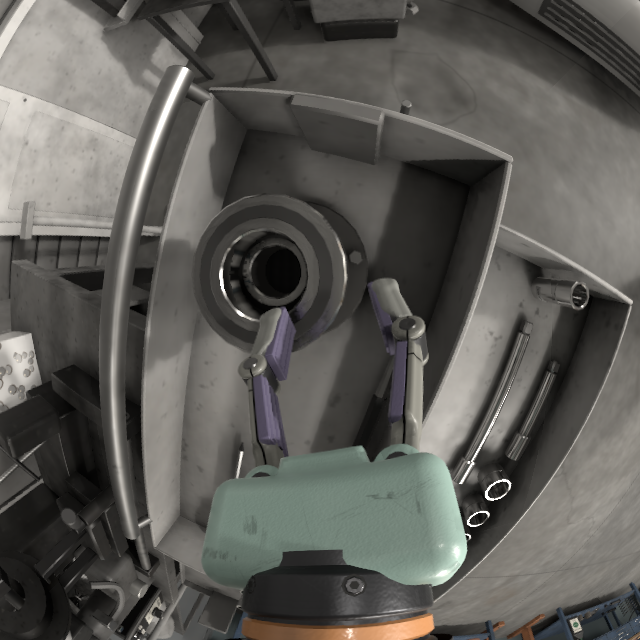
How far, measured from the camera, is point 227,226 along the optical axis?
0.151 meters

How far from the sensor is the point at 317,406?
0.891 feet

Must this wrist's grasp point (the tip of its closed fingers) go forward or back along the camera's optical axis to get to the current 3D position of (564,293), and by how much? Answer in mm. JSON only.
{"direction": "forward", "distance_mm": 76}

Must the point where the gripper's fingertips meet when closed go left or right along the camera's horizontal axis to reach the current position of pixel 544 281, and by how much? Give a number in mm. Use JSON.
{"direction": "right", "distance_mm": 231}

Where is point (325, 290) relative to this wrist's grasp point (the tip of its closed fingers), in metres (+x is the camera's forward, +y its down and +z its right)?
(0.020, -0.017, -0.002)

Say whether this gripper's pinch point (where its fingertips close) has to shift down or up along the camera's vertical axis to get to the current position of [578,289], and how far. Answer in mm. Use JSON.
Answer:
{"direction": "up", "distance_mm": 31}

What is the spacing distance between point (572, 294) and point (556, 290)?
24 mm

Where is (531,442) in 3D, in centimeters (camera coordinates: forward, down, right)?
(29.9, 16.3, 28.1)

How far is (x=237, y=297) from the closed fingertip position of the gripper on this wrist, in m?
0.070

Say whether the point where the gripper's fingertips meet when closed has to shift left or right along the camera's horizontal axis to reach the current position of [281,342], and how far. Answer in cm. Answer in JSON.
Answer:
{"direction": "left", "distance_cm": 2.1}

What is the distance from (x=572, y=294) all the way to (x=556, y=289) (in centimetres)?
2.4

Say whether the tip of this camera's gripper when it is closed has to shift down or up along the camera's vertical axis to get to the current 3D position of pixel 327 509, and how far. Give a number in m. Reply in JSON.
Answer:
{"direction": "down", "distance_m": 0.034}

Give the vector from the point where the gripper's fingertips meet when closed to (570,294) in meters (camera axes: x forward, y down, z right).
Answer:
(0.067, -0.025, 0.219)

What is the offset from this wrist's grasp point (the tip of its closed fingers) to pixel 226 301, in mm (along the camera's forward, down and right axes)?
(30, -13, -57)

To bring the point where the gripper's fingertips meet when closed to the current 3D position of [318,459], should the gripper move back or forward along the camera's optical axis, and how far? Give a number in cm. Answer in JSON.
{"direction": "back", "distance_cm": 6.8}

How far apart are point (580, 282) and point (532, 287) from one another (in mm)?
74

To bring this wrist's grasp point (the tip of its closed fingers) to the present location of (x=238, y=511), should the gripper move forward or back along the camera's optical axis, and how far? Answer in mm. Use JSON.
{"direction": "back", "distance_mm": 78}

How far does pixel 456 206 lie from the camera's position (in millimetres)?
220

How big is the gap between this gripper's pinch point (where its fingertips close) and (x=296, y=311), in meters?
0.031

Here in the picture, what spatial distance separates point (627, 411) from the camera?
0.888 meters
